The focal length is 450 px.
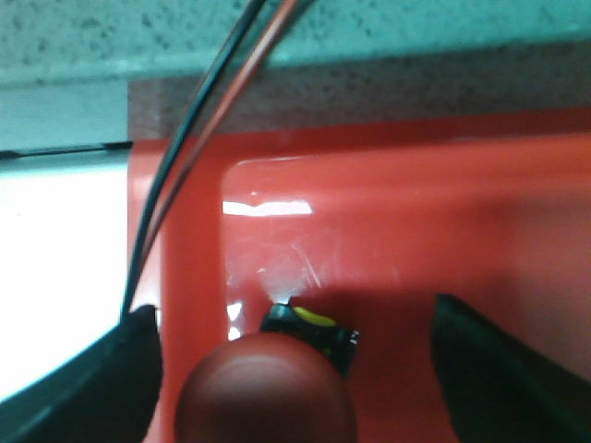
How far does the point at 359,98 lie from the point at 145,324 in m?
0.07

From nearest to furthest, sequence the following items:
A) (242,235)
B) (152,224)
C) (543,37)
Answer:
1. (543,37)
2. (152,224)
3. (242,235)

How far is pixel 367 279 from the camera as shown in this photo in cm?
16.6

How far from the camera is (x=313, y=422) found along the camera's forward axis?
0.288 ft

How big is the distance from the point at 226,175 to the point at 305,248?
41mm

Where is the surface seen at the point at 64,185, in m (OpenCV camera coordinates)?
(-0.093, -0.010, 0.187)

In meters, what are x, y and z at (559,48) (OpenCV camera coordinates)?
(0.047, -0.029, 0.081)

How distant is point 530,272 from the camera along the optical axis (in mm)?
160

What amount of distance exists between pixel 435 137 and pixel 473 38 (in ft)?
0.28

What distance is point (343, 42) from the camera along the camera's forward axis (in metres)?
0.08

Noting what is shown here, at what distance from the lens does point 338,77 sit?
0.09 m

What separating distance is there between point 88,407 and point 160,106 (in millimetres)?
61

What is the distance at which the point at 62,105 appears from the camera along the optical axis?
3.89 inches

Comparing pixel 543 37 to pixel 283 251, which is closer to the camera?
pixel 543 37

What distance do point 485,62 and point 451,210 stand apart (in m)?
0.09

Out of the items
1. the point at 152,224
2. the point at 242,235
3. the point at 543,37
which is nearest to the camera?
the point at 543,37

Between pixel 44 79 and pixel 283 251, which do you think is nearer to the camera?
pixel 44 79

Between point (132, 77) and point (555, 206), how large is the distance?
0.479 feet

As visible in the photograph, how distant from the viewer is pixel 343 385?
0.09 m

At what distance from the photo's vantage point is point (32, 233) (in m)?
0.19

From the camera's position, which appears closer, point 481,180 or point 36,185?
point 481,180

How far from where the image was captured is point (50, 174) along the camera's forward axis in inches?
7.40

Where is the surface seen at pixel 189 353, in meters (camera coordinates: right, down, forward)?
(-0.034, 0.048, 0.153)
